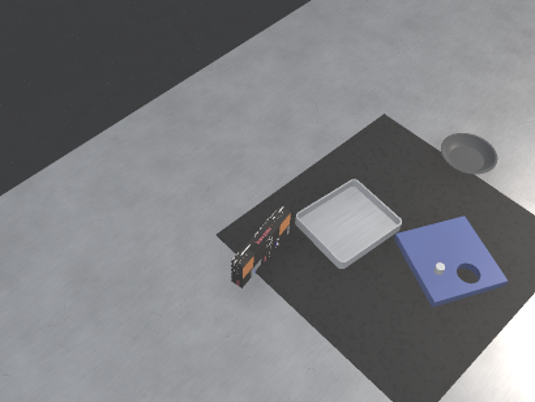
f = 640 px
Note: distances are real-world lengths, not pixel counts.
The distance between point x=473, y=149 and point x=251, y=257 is 15.4 inches.
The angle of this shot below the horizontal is 52 degrees.
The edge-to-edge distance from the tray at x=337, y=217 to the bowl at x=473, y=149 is 4.8 inches.
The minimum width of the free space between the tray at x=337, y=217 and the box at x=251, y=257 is 0.6 inches.
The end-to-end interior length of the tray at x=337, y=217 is 4.1 inches.
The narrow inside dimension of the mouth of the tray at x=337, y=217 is 3.5 inches.
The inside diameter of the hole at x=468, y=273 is 1.1 inches.
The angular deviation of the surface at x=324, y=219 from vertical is 90 degrees.
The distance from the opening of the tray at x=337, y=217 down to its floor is 0.5 inches.
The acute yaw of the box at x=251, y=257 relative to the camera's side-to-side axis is 55 degrees.
